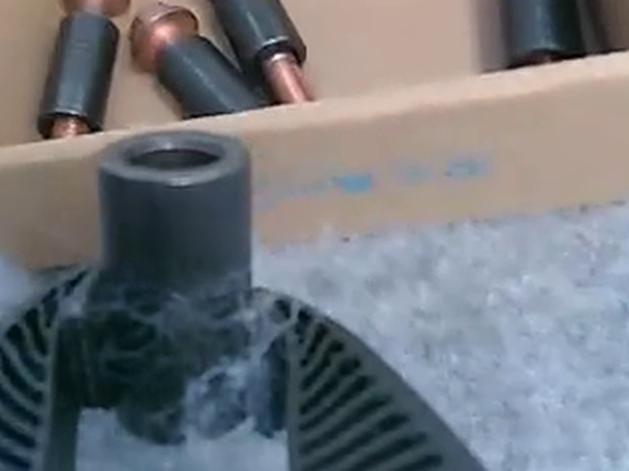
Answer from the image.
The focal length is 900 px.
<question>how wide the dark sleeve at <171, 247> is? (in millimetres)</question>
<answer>The width of the dark sleeve at <171, 247> is 16 mm.</answer>
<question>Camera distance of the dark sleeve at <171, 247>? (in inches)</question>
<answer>Looking through the camera, the dark sleeve at <171, 247> is about 4 in away.</answer>
